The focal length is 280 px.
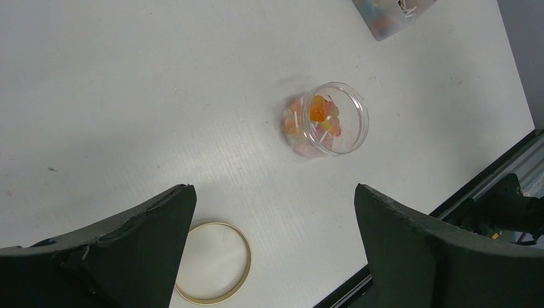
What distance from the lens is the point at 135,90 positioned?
27.4 centimetres

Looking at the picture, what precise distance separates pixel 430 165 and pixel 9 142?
0.521 metres

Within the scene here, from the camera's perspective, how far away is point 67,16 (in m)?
0.254

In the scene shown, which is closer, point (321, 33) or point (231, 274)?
point (231, 274)

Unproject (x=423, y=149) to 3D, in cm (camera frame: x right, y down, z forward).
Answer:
(23.5, -1.2, 44.2)

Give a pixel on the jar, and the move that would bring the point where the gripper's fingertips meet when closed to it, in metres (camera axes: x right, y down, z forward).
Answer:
(366, 119), offset (0.107, -0.062, 0.174)

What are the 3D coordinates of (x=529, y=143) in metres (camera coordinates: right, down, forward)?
(0.538, -0.029, 0.583)

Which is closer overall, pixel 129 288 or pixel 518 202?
pixel 129 288

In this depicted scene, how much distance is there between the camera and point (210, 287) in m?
0.287

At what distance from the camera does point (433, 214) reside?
445 mm

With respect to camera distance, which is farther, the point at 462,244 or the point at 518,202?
the point at 518,202

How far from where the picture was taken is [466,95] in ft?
1.629

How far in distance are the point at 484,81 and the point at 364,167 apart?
1.123 ft

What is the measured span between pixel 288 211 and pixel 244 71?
173mm

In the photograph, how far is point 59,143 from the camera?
0.809 feet

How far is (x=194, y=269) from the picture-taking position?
0.923 feet

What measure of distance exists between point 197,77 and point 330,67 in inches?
7.00

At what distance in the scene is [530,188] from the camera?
572mm
